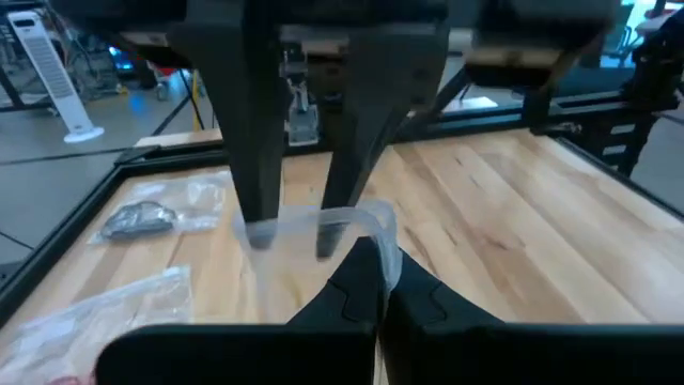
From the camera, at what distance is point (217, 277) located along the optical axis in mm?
374

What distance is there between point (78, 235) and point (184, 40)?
0.47 meters

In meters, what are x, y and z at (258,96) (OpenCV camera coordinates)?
(-0.030, -0.035, 0.121)

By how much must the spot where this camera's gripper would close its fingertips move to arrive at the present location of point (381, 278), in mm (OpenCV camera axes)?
(-2, 0, -30)

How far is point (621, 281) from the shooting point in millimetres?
326

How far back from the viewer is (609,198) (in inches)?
17.24

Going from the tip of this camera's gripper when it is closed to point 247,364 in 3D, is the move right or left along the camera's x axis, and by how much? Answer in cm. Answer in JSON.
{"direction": "left", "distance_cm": 2.0}

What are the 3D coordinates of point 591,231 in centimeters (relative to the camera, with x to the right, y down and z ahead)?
(27.9, 4.0, 38.9)

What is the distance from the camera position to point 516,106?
0.67 meters

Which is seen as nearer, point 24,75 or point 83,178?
point 83,178

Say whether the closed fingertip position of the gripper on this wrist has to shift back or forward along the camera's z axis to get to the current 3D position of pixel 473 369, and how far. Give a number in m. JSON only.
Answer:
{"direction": "back", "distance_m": 0.067}

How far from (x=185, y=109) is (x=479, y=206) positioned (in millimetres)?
3611

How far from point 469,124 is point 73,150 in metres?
3.34

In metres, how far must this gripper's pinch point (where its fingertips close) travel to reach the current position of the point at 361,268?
0.03

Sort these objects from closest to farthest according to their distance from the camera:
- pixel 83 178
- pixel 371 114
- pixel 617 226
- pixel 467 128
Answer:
1. pixel 371 114
2. pixel 617 226
3. pixel 467 128
4. pixel 83 178

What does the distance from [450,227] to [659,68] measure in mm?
556

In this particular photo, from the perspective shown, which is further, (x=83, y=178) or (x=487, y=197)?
(x=83, y=178)

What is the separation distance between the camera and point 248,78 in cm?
11.7

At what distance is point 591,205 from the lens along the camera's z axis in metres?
0.43

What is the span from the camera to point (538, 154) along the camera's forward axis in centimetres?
54.9

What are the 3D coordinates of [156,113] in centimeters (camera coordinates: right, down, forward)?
(-192.0, -83.7, 350.4)

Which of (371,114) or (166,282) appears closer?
(371,114)

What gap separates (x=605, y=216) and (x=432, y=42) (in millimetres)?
422

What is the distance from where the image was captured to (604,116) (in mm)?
637

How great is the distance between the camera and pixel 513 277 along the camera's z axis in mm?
342

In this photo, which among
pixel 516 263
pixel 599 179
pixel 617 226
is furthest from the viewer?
pixel 599 179

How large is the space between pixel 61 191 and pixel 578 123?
2802 millimetres
